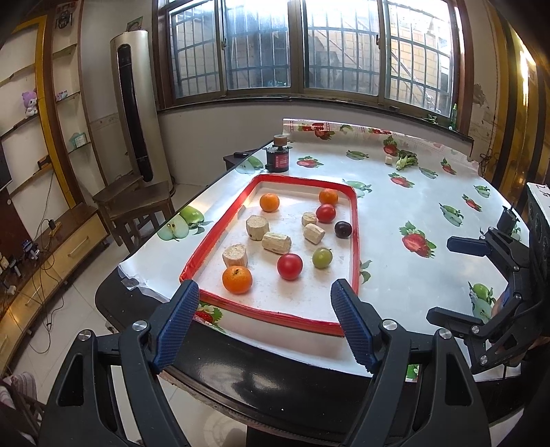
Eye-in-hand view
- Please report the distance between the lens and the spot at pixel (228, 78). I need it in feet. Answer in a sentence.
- From where the picture was taken, the spot at pixel (228, 78) is about 5.0 feet away.
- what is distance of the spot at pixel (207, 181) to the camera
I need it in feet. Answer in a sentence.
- The distance from the camera to the spot at pixel (207, 181) is 6.8 feet.
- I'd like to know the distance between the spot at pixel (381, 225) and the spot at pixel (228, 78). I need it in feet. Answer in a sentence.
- From the spot at pixel (381, 225) to the spot at pixel (228, 78) it is 6.0 feet.
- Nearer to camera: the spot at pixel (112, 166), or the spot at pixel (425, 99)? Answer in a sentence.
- Of the spot at pixel (112, 166) and the spot at pixel (425, 99), the lower depth value goes to the spot at pixel (425, 99).
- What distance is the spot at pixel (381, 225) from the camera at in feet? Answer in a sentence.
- The range from the camera to the spot at pixel (381, 225) is 1.1 feet.
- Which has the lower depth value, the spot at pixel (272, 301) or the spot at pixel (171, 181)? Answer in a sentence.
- In this photo, of the spot at pixel (272, 301) and the spot at pixel (171, 181), the one closer to the camera is the spot at pixel (272, 301).
